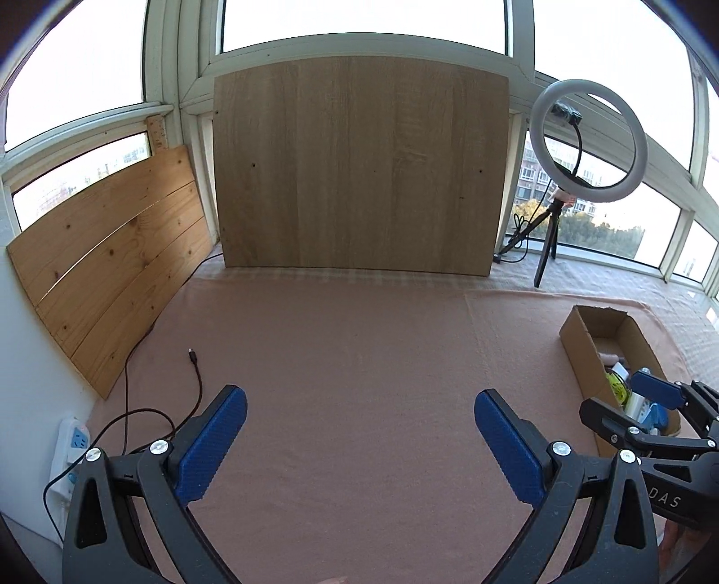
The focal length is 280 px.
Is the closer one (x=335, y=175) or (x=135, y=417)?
(x=135, y=417)

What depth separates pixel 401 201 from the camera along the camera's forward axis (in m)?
0.461

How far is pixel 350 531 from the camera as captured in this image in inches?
7.79

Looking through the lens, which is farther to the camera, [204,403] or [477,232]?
[477,232]

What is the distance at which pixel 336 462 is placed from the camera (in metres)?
0.255

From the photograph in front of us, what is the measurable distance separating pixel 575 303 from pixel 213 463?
63.6 centimetres

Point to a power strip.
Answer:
(74, 449)

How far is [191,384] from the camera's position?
31.6 centimetres

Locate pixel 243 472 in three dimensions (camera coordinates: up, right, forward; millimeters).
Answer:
(-176, -126, 237)

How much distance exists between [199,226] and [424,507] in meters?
0.664

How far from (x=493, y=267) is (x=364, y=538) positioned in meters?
0.547

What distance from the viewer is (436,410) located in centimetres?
30.3

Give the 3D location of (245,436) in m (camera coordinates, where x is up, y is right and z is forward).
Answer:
(-0.147, -0.131, 0.270)

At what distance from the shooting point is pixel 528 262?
0.577 meters

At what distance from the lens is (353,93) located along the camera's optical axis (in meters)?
0.367

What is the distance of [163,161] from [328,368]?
501 millimetres

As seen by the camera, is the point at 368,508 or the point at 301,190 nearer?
the point at 368,508

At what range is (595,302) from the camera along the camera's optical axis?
46.2 centimetres

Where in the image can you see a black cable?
(193, 357)
